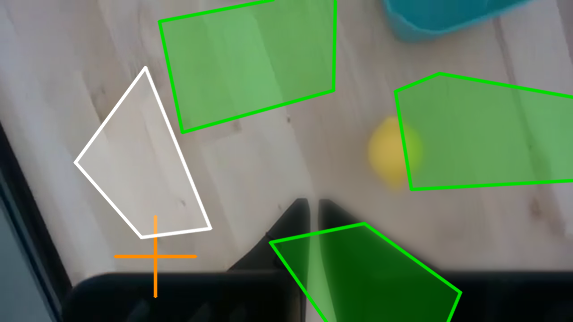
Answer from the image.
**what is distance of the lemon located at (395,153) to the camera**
22.3 cm

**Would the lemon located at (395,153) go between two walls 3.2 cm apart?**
No

